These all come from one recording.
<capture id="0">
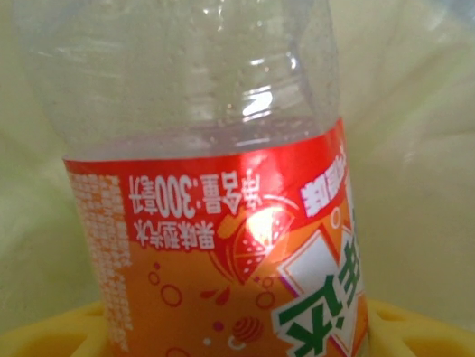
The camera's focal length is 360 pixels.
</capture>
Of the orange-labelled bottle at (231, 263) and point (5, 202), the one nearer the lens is the orange-labelled bottle at (231, 263).
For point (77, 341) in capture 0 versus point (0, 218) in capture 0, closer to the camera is point (77, 341) in capture 0.
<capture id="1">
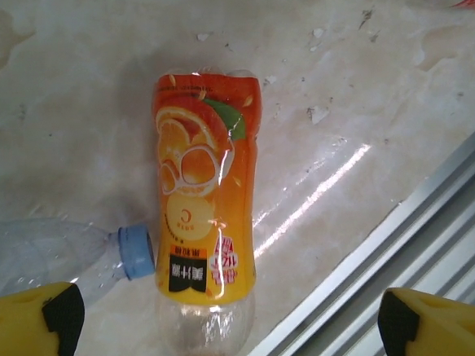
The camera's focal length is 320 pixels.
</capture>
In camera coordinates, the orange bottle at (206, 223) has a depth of 0.168 metres.
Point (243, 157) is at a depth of 0.173 metres.
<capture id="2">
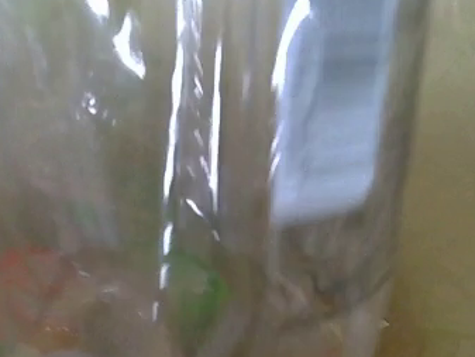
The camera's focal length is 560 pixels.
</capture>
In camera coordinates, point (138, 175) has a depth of 0.200 metres.
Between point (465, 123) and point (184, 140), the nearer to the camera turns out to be point (465, 123).
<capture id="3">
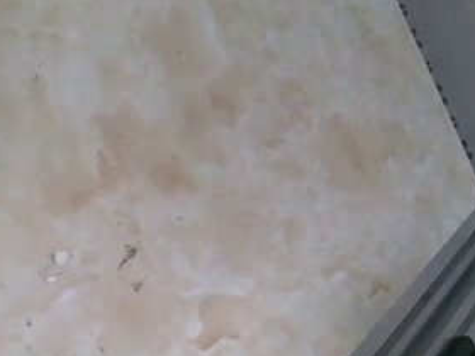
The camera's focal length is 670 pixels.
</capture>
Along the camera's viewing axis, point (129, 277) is 0.314 metres out.
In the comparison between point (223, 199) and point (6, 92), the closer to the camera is point (6, 92).
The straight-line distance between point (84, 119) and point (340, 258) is 0.200 metres.
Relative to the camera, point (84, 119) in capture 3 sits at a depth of 0.322 metres.
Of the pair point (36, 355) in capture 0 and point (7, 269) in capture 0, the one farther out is point (7, 269) in capture 0.
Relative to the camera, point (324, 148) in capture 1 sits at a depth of 0.241 metres.
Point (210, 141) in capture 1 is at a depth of 0.163 metres.
